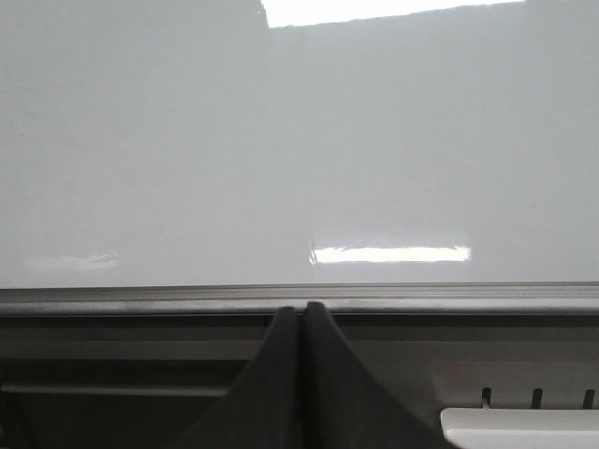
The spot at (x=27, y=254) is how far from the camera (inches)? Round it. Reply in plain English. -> Depth: 14 inches.
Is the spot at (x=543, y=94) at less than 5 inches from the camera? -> no
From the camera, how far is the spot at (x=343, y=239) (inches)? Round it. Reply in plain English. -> Approximately 13 inches.
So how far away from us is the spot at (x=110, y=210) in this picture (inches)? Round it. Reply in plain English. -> The depth is 14 inches.
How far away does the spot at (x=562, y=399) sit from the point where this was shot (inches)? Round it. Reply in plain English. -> About 15 inches from the camera.
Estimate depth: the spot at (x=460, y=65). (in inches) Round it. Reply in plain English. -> 13 inches.
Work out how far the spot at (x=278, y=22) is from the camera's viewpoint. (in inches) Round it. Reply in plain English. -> That's 14 inches.
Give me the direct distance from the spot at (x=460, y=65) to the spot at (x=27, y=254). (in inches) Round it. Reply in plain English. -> Somewhere around 14 inches.
